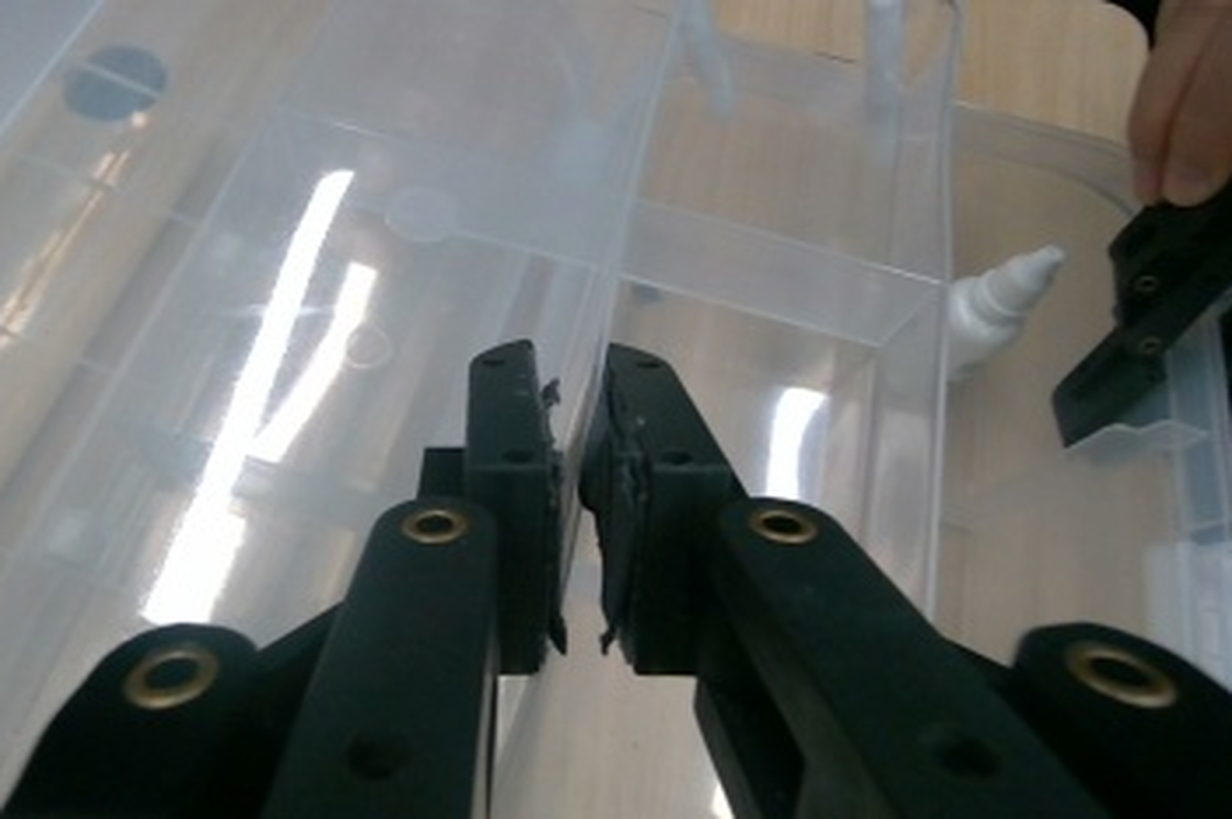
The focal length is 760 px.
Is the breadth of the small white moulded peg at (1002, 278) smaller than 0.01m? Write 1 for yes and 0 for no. 0
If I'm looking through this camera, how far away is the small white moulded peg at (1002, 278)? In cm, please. 26.2cm
